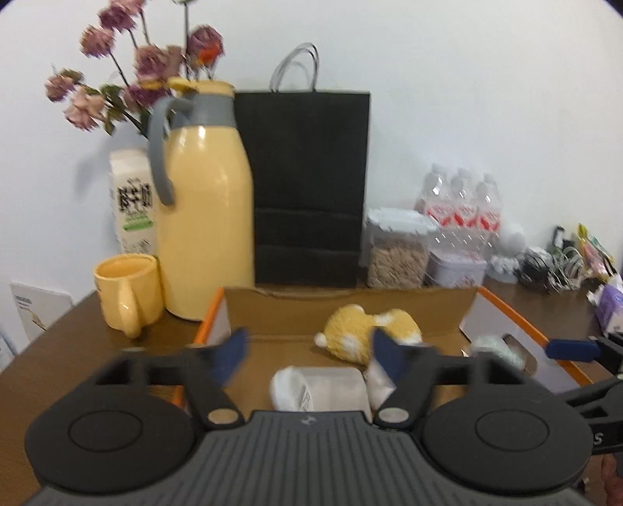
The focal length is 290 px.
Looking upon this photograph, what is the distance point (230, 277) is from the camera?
36.9cm

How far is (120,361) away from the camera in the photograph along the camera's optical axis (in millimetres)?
79

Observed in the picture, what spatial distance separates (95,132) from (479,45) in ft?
3.02

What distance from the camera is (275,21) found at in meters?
0.44

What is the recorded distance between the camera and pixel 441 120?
50.1cm

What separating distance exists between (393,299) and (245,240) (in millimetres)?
205

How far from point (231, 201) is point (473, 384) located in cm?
32.9

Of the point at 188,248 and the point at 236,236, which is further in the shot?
the point at 236,236

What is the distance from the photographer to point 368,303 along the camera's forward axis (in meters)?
0.33

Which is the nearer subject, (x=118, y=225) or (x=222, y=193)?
(x=222, y=193)

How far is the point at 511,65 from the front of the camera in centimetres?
43.7

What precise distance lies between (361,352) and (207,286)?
0.673 ft

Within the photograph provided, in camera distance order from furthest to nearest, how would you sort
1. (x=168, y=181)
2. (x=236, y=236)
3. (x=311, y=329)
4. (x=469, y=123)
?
1. (x=469, y=123)
2. (x=236, y=236)
3. (x=311, y=329)
4. (x=168, y=181)

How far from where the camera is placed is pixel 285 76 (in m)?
0.48

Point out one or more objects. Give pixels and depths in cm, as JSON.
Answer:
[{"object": "white roll", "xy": [319, 389], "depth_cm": 21.1}, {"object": "black paper bag", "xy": [308, 187], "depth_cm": 45.2}, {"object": "yellow jug", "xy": [206, 218], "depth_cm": 33.0}, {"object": "yellow mug", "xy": [127, 292], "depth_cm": 28.6}]

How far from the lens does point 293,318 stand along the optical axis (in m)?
0.33

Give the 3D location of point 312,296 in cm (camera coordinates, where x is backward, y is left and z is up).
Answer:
(-31.9, -0.2, -3.9)

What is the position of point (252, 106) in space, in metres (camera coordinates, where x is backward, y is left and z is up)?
(-0.419, 0.094, 0.250)
